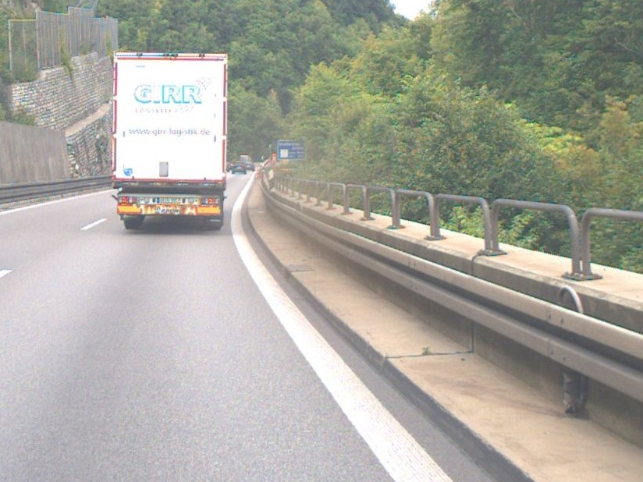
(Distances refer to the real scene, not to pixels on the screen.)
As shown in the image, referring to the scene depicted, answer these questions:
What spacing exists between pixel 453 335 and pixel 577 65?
46.9 meters

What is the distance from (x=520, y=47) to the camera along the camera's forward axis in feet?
224

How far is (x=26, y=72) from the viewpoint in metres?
63.6

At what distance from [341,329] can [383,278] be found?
69.1 inches

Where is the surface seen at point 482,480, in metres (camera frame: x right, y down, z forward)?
(0.79, 1.14, 6.52)

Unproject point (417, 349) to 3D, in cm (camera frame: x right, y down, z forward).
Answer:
(73, 80, 1006)

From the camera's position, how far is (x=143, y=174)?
88.9 feet

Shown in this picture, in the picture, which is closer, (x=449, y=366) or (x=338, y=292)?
(x=449, y=366)

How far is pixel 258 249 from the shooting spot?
78.0ft

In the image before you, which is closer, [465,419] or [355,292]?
[465,419]

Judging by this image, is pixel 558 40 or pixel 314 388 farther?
pixel 558 40

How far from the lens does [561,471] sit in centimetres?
610

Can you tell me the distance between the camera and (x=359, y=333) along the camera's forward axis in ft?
36.4

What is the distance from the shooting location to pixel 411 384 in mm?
9024

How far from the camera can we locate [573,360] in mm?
7078

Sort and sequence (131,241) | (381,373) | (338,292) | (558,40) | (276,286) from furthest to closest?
(558,40), (131,241), (276,286), (338,292), (381,373)

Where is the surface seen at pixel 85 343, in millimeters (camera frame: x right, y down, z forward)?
(-2045, 859, 10862)

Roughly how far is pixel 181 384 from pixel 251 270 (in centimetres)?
1018

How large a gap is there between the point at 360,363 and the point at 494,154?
28497mm

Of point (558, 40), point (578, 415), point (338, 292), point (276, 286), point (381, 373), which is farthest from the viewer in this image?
point (558, 40)

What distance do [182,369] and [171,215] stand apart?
17.9 metres

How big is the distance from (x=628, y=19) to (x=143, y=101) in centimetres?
3016

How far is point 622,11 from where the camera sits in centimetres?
5360
